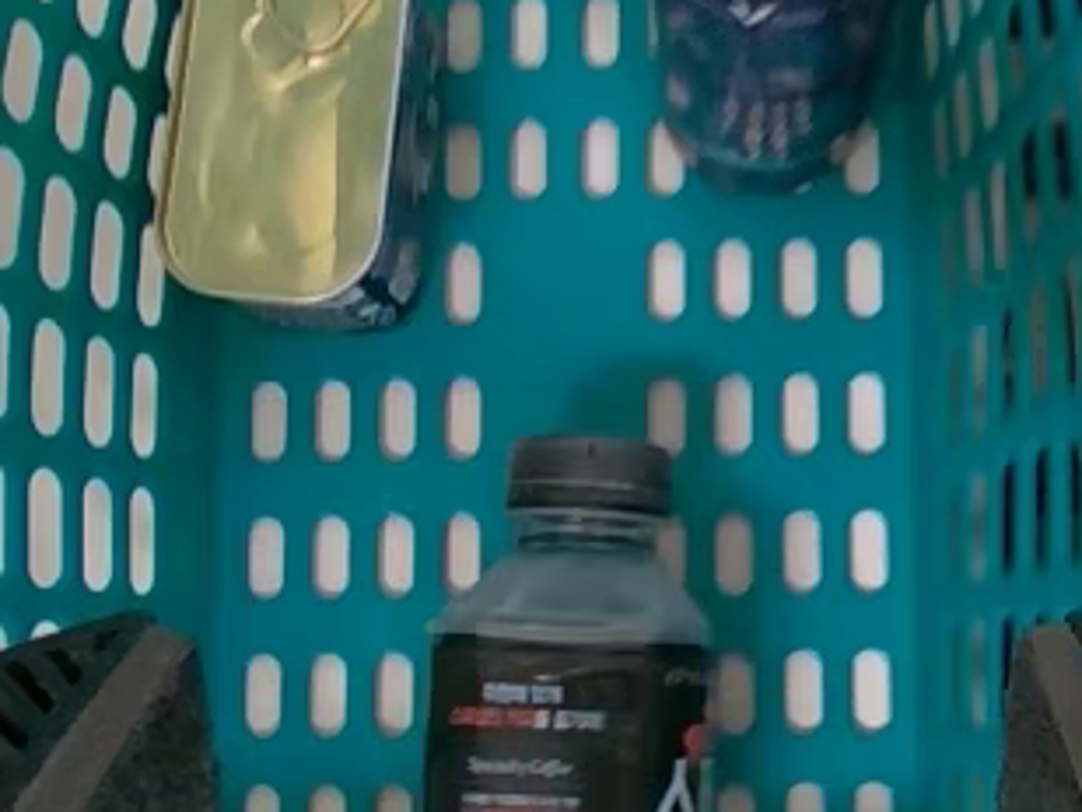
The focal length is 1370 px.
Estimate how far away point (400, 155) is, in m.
0.34
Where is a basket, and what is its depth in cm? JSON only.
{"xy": [1055, 358], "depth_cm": 26.9}
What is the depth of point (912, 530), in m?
0.37
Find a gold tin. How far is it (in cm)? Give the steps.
Location: (306, 61)
Edges: (174, 96), (435, 123)
Span in pixels = √((435 − 174)² + (123 − 96)²) = 262 px
Actual span ≈ 6.4 cm
Distance from the camera = focal length × actual span / span in pixels = 1370 × 6.4 / 262 = 33.5 cm
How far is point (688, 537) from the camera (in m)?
0.37
